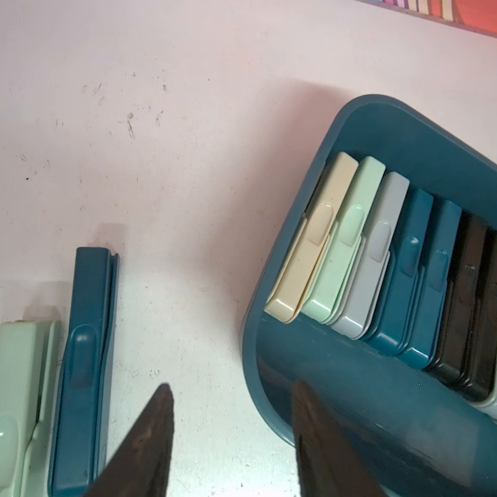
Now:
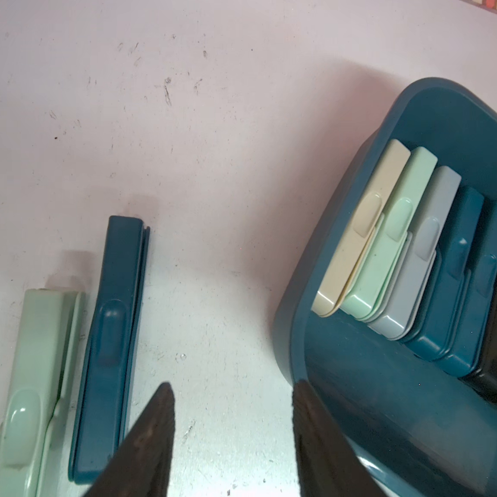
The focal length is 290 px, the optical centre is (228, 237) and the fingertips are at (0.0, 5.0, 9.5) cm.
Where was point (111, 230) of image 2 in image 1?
[79, 261]
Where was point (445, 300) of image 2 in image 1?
[400, 298]
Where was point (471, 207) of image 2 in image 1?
[421, 208]
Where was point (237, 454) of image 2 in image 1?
[214, 461]
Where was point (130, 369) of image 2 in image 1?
[103, 389]
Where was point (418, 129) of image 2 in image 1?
[362, 141]
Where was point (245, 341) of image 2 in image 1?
[216, 352]
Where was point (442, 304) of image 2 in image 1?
[398, 301]
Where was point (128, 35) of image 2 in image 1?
[91, 76]
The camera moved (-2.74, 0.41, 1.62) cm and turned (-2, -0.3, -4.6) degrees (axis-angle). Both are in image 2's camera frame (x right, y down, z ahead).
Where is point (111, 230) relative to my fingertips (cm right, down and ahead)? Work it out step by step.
Match in image 1: (79, 261)
Lens distortion: small
Corrected for the turn = (79, 261) rotated by (2, 0.3, 4.6) degrees = (80, 239)
Parallax in x = 80 - 111 = -31 px
Pixels from centre = 80 - 228 = -148 px
Depth = (focal length * move right - pixels from centre * move ahead) / parallax = (290 * (-2.74) - (-148) * 1.62) / (-31) = (-794.6 - (-239.76)) / (-31) = -554.84 / (-31) = 17.9 cm
Right of the camera = (x - centre x) * depth / focal length = (111 - 228) * 17.9 / 290 = -7.2 cm
Down from the camera = (y - centre y) * depth / focal length = (230 - 237) * 17.9 / 290 = -0.4 cm
From the fingertips = (right, down, depth) - fingertips = (-7.2, -0.4, 17.9) - (0.0, 5.0, 9.5) = (-7.2, -5.4, 8.4) cm
Between the fingers? no
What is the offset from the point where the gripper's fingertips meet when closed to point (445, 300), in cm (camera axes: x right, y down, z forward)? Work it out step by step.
Match in image 1: (400, 298)
Lens distortion: small
Corrected for the turn = (400, 298) rotated by (2, 0.3, 4.6) degrees = (396, 301)
Parallax in x = 396 - 445 = -49 px
Pixels from centre = 396 - 228 = 168 px
Depth = (focal length * move right - pixels from centre * move ahead) / parallax = (290 * (-2.74) - 168 * 1.62) / (-49) = (-794.6 - 272.16) / (-49) = -1066.76 / (-49) = 21.8 cm
Right of the camera: about 16.3 cm
Down from the camera: about 4.5 cm
From the fingertips = (right, down, depth) - fingertips = (16.3, 4.5, 21.8) - (0.0, 5.0, 9.5) = (16.3, -0.5, 12.3) cm
Between the fingers? no
